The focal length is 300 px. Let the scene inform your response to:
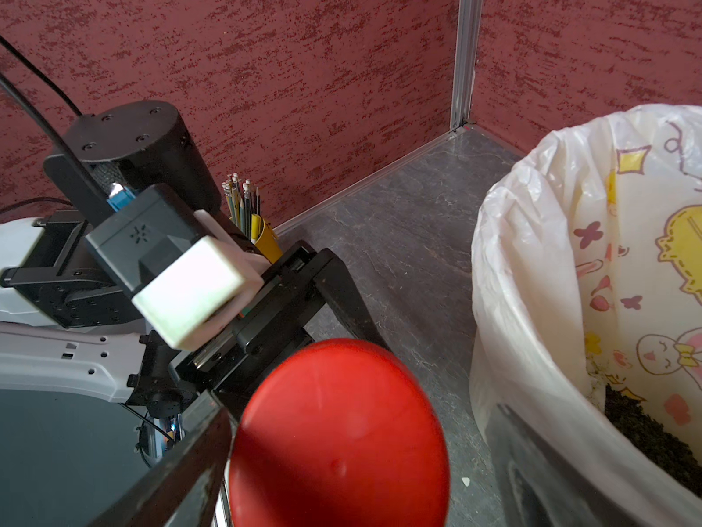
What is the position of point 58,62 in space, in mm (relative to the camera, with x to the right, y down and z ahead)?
(-384, -246, 388)

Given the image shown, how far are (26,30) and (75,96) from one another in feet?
0.241

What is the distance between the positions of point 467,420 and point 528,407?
0.248 metres

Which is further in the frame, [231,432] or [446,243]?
[446,243]

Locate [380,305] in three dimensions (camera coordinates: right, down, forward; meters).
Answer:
(0.050, 0.067, 0.507)

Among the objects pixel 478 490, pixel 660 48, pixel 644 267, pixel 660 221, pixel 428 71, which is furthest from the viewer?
pixel 428 71

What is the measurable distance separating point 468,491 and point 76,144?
46.4cm

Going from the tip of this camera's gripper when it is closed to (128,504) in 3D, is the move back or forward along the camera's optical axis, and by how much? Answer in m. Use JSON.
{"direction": "back", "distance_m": 0.035}

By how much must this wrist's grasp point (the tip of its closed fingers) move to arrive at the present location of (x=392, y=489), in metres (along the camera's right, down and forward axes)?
(0.009, 0.007, -0.016)

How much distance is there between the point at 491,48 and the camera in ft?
2.024

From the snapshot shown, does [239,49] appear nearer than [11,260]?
No

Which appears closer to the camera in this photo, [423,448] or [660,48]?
[423,448]

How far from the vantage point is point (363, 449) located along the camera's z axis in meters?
0.081

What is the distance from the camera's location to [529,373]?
0.158 meters

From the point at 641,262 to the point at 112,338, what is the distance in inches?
21.02

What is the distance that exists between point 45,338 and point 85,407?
286 mm

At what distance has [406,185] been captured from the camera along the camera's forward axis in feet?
2.151

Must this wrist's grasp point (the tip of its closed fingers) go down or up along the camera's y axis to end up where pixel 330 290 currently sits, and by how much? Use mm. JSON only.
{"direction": "up", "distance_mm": 33}

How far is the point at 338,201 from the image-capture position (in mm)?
679

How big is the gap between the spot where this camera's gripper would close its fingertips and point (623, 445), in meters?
0.113

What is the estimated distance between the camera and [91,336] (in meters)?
0.329

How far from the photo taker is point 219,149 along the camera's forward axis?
55.0 centimetres

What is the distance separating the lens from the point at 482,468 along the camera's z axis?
36.1 cm

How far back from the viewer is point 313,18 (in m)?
0.490

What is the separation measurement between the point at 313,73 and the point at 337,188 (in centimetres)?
25.2

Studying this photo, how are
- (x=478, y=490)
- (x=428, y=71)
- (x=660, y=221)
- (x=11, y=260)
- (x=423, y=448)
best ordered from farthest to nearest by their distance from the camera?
(x=428, y=71), (x=478, y=490), (x=660, y=221), (x=11, y=260), (x=423, y=448)

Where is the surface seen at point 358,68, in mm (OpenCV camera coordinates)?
(15, -361, 578)
